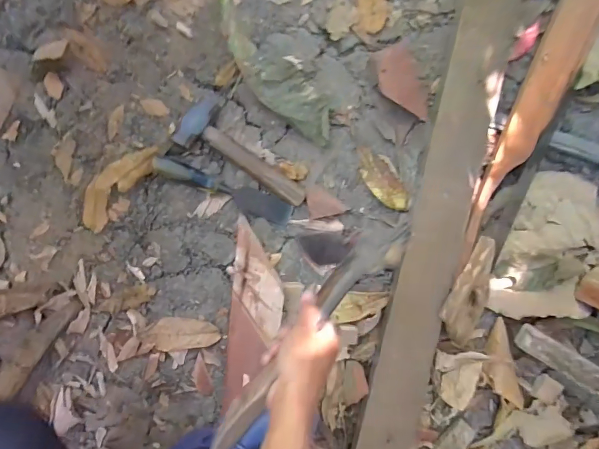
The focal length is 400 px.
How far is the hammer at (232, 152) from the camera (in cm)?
66.5
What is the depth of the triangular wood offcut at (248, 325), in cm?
67.2
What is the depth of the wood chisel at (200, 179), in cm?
66.0
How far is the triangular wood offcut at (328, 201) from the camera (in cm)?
69.8
